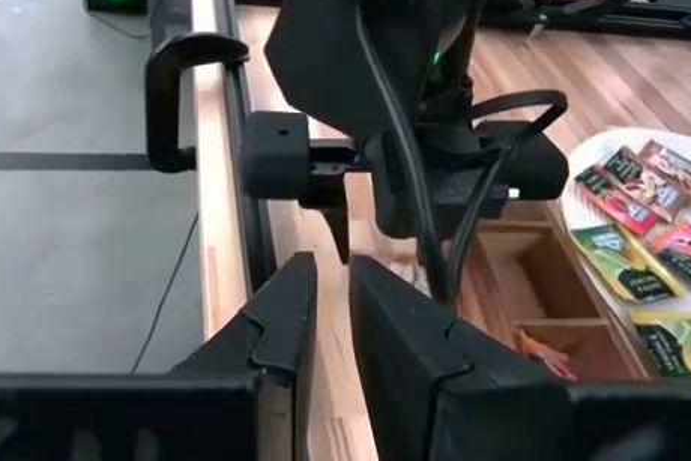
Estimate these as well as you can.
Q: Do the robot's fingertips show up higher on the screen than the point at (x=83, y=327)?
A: Yes
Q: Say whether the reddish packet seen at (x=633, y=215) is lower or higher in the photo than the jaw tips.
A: Higher
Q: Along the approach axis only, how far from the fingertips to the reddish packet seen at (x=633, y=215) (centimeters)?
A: 32 centimeters
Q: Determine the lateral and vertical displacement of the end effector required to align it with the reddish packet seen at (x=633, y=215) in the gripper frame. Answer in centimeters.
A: Right: 30 centimeters; down: 11 centimeters
